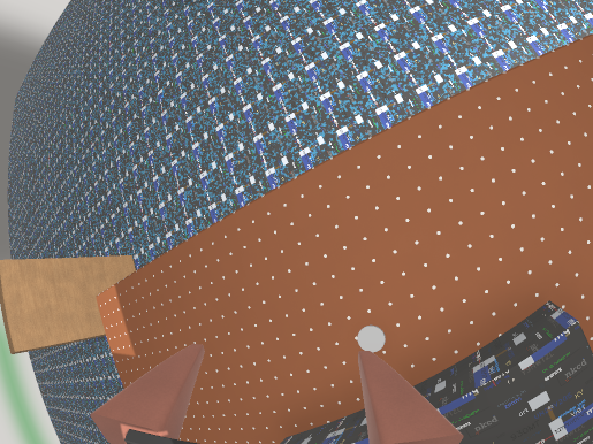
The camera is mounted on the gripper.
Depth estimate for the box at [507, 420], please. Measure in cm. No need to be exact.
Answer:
Its depth is about 11 centimeters.
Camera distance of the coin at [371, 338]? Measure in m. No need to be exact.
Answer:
It's roughly 0.19 meters from the lens.
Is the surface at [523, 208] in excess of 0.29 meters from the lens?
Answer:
no
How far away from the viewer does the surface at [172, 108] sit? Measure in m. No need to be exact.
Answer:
It's 1.42 meters away.
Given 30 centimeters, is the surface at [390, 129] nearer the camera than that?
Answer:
yes
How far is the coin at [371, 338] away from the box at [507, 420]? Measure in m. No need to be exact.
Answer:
roughly 0.10 meters
